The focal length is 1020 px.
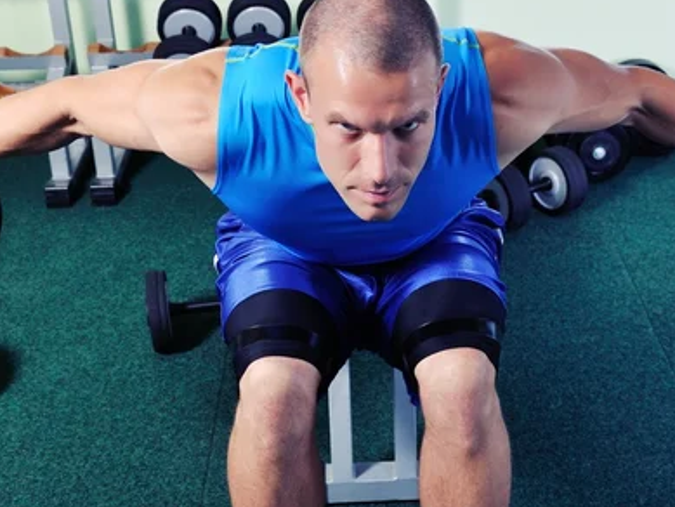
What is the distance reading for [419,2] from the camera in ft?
4.12

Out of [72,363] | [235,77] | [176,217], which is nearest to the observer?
[235,77]

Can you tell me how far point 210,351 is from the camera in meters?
2.25

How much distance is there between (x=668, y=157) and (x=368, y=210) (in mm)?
2085

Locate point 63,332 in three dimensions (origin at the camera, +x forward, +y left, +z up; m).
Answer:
(2.34, 0.62, -0.18)

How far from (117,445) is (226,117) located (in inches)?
32.8

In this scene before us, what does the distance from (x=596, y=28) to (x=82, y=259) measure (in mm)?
1731

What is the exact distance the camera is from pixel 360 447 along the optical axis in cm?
197

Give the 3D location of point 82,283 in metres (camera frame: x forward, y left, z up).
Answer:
(2.54, 0.63, -0.07)

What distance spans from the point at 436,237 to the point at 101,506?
781 millimetres

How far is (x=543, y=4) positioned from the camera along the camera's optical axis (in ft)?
10.4

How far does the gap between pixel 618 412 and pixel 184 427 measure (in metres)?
0.86

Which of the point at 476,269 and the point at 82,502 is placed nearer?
the point at 476,269

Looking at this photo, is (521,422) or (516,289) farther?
(516,289)

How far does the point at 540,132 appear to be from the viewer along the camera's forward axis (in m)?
1.50

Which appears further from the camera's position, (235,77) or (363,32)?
(235,77)

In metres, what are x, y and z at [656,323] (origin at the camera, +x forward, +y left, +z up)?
(2.31, -0.72, -0.16)

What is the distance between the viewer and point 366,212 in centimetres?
133

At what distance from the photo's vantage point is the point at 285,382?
1.38 metres

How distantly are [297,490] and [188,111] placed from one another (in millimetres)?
550

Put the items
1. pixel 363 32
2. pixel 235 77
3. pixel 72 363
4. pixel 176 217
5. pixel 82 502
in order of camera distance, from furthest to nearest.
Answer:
pixel 176 217, pixel 72 363, pixel 82 502, pixel 235 77, pixel 363 32

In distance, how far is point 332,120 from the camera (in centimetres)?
126

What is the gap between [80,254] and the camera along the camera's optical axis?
2675 mm
